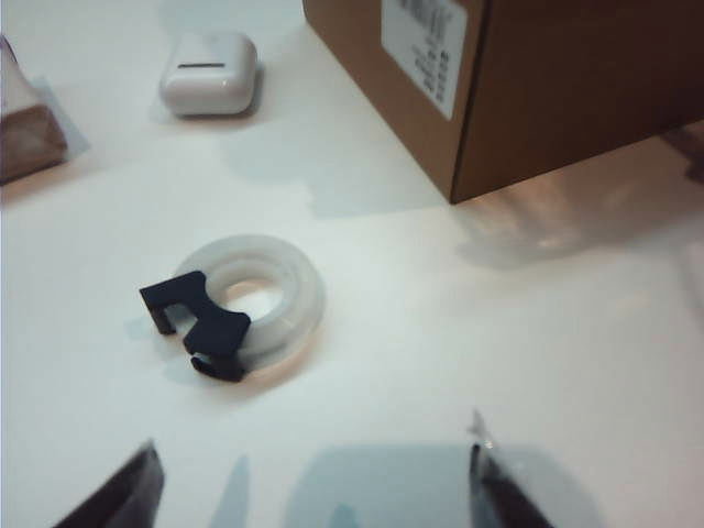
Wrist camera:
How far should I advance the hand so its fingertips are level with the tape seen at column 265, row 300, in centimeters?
8.6 cm in the pointing direction.
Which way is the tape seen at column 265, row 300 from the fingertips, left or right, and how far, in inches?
Maybe 1.0 in left.
